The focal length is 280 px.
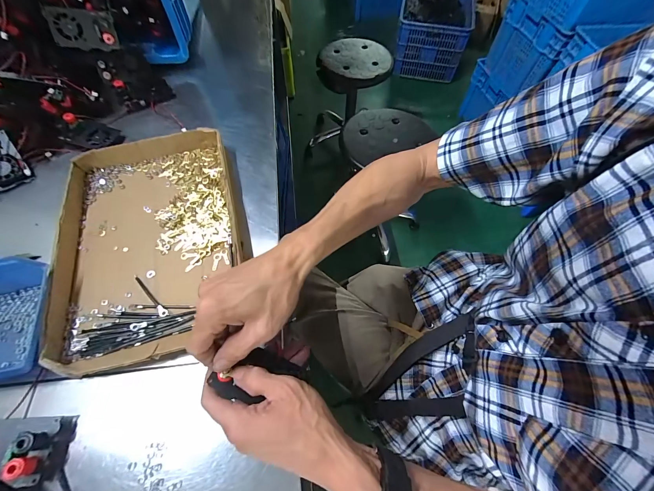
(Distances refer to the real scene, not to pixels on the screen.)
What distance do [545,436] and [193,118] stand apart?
64.2 centimetres

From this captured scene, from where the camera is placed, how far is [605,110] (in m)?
0.203

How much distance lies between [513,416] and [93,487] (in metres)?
0.395

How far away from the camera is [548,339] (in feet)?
0.759

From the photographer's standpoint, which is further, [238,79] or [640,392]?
[238,79]

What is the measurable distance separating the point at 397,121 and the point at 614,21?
0.817 metres

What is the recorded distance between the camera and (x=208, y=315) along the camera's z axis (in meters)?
0.231

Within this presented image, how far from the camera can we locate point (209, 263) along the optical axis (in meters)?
0.376

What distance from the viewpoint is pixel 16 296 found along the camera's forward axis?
0.350 m

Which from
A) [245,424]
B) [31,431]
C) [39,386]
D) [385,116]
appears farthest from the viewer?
[385,116]

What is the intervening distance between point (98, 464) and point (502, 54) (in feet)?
5.838

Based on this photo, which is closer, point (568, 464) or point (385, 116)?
point (568, 464)

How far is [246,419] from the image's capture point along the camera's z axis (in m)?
0.235

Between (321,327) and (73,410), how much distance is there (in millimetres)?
326

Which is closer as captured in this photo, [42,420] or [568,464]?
[568,464]

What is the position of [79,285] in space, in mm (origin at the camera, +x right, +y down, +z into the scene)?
(-318, 52, 359)

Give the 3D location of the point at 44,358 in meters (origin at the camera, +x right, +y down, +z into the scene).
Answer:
(-0.296, 0.118, 0.293)

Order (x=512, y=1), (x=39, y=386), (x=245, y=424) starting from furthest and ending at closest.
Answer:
1. (x=512, y=1)
2. (x=39, y=386)
3. (x=245, y=424)

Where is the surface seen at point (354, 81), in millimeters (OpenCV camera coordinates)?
(110, -662, 1131)

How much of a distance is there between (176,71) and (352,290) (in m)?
0.587

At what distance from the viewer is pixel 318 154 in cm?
149.9

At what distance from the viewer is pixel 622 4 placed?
3.002 ft

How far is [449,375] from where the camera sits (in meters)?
0.400
